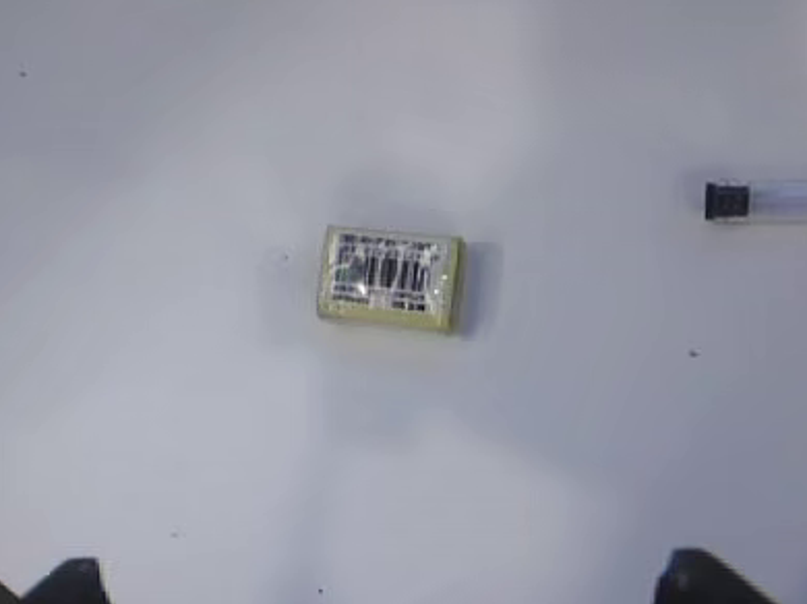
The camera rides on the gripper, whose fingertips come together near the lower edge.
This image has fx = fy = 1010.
Robot, how far forward along the tool axis is the eraser @ column 392, row 280 from your fingertips? [inches] Tell me briefly.
Answer:
Around 4.6 in forward.
